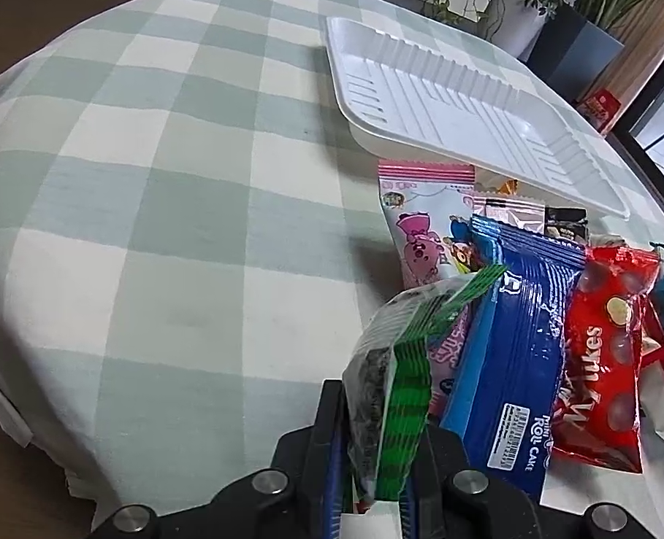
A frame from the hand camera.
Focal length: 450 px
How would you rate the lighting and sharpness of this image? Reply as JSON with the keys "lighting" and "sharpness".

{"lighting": "soft indoor light, adequately bright", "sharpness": "slightly soft"}

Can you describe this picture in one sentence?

A black gripper holds a clear packet with a green striped edge above a checked tablecloth, beside several colourful snack packs and an empty white plastic tray.

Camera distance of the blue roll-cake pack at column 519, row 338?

Maybe 16.4 cm.

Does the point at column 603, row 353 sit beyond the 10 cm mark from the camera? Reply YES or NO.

YES

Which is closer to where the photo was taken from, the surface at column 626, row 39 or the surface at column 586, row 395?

The surface at column 586, row 395, by the look of it.

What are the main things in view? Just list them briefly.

Snack packets, white tray, checked tablecloth, gripper, potted plants

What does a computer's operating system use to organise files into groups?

Folders, also called directories

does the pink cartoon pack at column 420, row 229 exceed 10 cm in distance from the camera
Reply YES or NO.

YES

